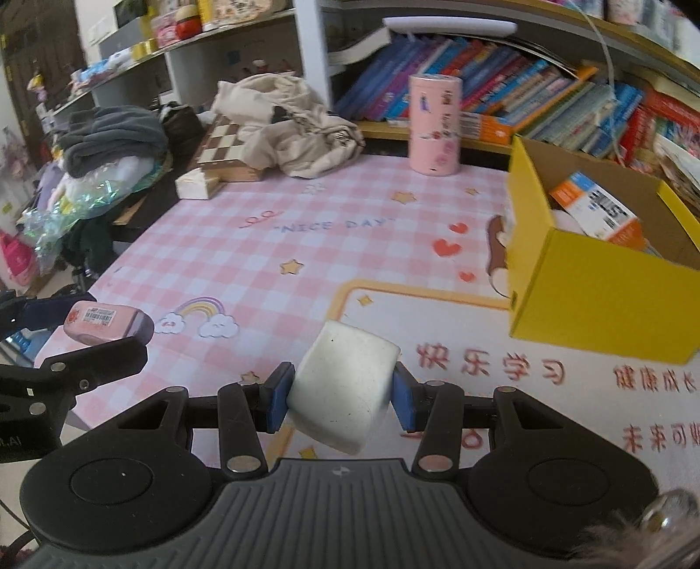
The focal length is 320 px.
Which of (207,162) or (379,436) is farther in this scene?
(207,162)

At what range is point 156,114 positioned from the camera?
1.839ft

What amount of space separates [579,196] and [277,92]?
0.54 meters

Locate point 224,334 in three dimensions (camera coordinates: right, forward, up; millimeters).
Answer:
(-109, 302, -41)

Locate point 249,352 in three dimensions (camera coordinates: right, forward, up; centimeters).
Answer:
(-8.0, 28.4, -5.4)

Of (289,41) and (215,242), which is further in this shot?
(289,41)

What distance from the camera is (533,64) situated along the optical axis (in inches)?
16.07

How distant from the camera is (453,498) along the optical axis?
4.6 cm

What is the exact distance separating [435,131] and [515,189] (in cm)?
19.0

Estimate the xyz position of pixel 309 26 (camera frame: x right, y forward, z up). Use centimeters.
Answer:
(-4.9, 43.0, 46.1)

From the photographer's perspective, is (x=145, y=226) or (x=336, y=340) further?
(x=145, y=226)

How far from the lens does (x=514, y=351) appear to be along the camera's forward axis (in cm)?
25.4

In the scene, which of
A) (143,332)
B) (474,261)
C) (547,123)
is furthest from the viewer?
(547,123)

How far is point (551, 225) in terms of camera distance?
0.606ft

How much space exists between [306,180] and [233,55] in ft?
2.07

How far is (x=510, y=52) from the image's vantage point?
1.366 ft

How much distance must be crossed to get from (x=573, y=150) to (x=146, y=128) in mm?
831

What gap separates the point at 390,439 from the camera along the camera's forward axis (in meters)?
0.22

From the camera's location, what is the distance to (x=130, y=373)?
0.12m

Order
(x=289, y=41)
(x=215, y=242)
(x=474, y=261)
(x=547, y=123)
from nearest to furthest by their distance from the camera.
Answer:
(x=474, y=261), (x=215, y=242), (x=547, y=123), (x=289, y=41)

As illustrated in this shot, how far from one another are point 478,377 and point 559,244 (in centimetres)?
12.3

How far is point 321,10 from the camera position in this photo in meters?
0.41

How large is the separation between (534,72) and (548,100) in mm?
61
